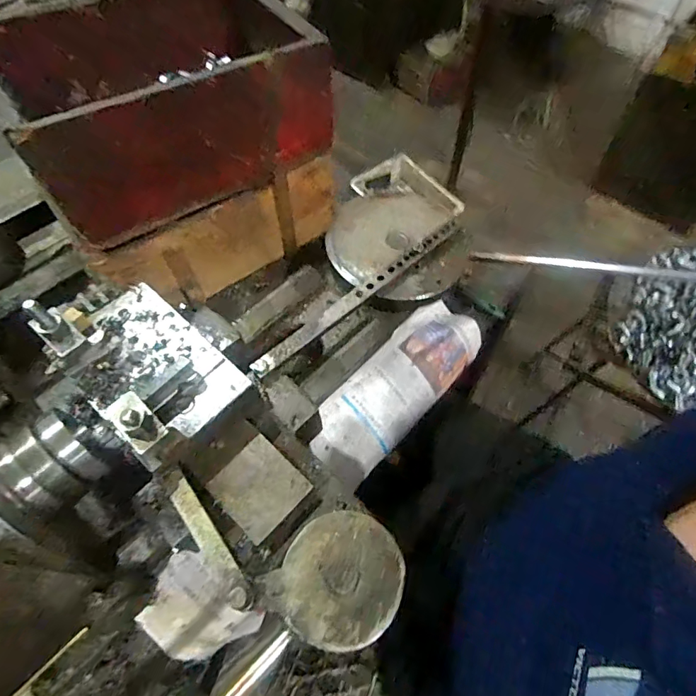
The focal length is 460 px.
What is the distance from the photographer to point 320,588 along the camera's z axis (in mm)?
384

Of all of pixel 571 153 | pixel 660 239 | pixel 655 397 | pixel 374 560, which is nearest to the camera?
pixel 374 560

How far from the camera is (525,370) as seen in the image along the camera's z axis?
144.5 cm

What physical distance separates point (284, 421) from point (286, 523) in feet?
0.33

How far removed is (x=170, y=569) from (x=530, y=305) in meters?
1.32

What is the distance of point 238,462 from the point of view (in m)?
0.44

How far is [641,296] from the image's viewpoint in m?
0.77

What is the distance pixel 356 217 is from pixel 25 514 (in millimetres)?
468

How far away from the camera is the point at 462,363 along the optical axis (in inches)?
26.40

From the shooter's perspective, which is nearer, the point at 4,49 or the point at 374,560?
the point at 374,560

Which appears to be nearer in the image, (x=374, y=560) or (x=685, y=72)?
(x=374, y=560)

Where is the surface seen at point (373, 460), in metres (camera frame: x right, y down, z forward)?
(0.035, 0.147, 0.608)

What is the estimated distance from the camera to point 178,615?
0.52m

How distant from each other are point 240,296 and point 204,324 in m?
0.20

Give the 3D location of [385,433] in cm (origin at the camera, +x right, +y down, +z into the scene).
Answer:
(5.1, 11.3, 61.1)

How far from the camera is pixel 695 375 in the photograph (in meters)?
0.66

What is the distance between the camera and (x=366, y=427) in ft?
1.99

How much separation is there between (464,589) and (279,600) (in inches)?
10.31

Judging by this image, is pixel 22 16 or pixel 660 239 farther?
pixel 660 239

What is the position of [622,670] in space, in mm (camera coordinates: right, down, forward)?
(116, 136, 189)

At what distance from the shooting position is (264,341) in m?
0.59

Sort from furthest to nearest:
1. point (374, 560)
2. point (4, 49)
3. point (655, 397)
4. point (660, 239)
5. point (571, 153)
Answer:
1. point (571, 153)
2. point (660, 239)
3. point (655, 397)
4. point (4, 49)
5. point (374, 560)

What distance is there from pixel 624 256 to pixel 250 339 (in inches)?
74.01
